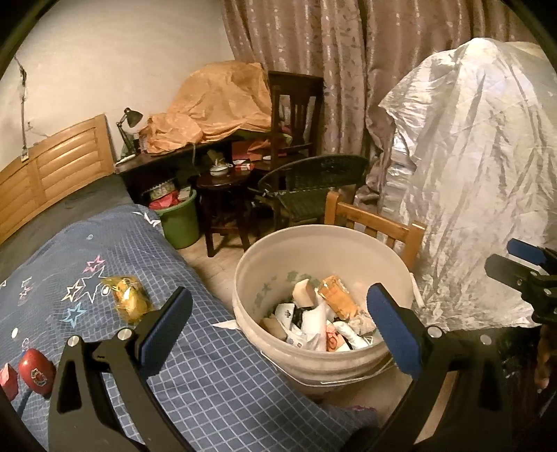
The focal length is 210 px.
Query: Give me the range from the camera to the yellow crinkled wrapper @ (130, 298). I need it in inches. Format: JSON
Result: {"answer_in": 8.9}
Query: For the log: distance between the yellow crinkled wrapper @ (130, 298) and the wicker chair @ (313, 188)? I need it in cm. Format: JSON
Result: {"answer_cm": 69.2}
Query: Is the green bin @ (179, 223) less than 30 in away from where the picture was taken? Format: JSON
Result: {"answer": false}
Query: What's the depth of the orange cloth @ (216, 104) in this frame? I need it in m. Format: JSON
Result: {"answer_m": 1.201}
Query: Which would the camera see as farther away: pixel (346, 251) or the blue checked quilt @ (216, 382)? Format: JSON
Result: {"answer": "pixel (346, 251)"}
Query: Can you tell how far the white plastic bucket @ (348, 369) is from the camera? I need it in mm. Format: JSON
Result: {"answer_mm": 178}
